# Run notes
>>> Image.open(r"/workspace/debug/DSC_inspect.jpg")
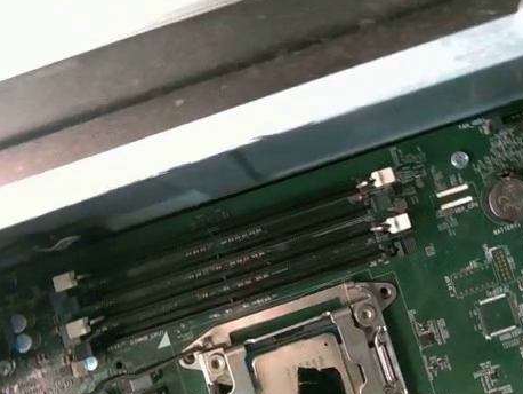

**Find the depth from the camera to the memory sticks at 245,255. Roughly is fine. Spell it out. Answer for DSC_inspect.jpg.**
Twenty-one centimetres.

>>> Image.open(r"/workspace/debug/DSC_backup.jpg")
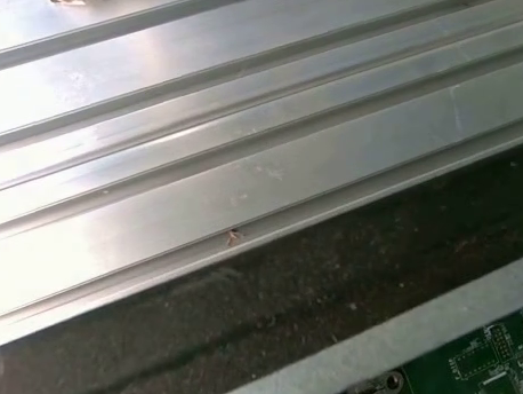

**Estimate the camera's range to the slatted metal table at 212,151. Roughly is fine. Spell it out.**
Twenty-three centimetres.

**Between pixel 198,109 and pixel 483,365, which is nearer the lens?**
Pixel 483,365.

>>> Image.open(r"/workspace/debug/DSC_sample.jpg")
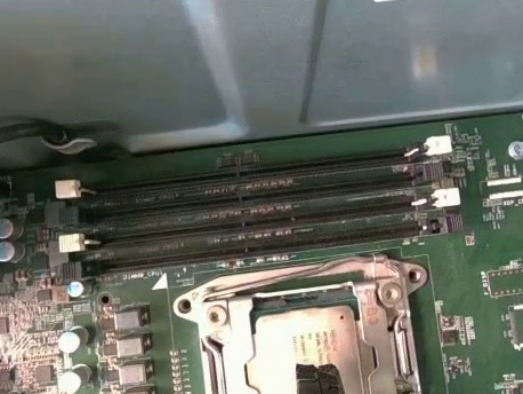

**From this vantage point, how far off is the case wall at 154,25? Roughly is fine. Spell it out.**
Ten centimetres.

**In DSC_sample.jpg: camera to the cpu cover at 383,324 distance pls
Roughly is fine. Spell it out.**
Seventeen centimetres.

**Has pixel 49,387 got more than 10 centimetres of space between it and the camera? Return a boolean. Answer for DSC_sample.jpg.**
True

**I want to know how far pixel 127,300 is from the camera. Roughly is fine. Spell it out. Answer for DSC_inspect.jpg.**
Twenty-one centimetres.

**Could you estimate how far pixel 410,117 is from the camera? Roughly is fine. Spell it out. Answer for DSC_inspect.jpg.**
Seventeen centimetres.

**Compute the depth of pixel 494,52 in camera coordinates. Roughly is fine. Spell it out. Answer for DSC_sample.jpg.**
Thirteen centimetres.

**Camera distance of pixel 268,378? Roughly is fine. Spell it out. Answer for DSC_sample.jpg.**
Seventeen centimetres.

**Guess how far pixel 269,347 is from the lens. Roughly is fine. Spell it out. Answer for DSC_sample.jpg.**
Seventeen centimetres.

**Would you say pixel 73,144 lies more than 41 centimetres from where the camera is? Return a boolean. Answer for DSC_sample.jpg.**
False

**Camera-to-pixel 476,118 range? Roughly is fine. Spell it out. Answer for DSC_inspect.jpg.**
Twenty centimetres.

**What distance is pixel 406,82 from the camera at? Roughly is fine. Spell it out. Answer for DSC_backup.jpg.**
Twenty-four centimetres.

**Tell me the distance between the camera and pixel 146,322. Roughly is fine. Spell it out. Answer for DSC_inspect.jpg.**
Twenty-one centimetres.

